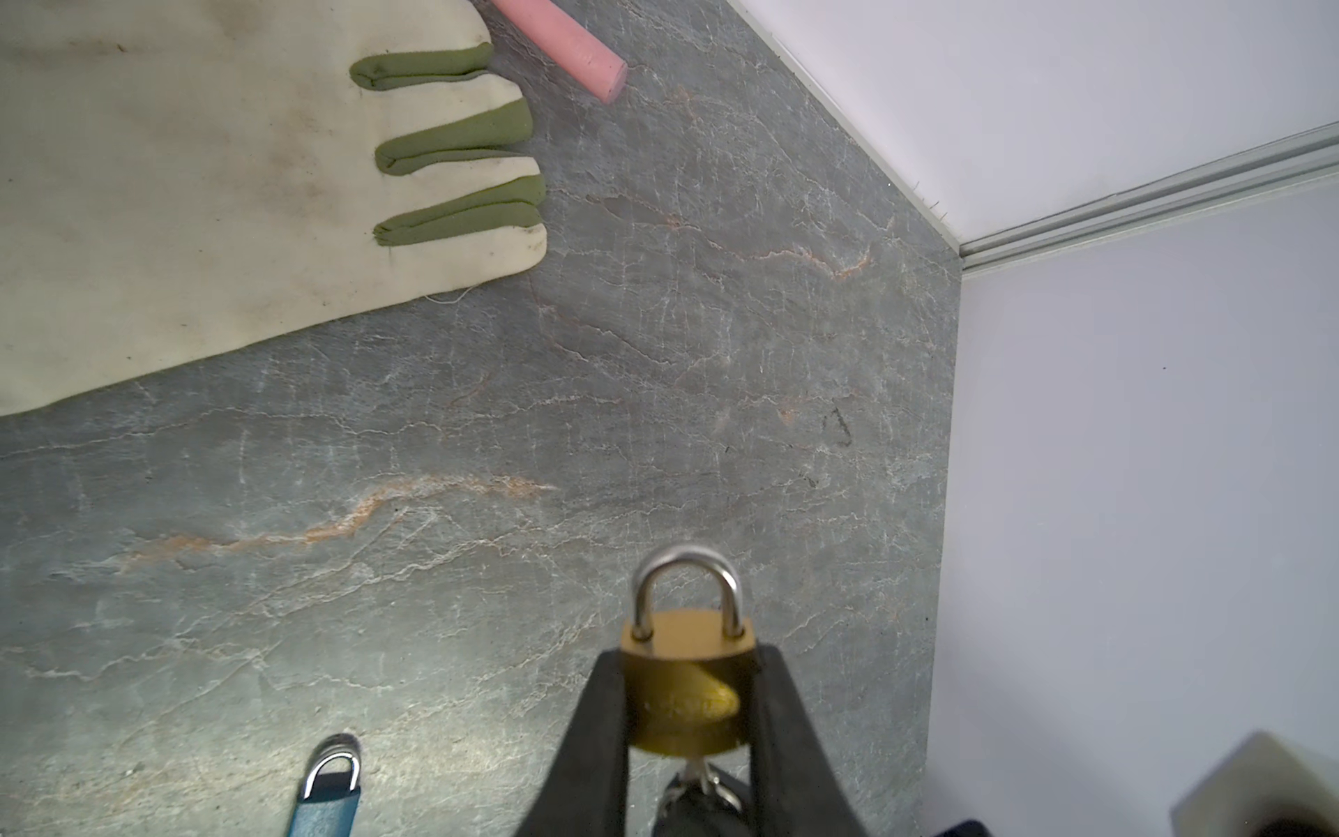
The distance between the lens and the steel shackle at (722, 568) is 8 cm.
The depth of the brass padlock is 8 cm.
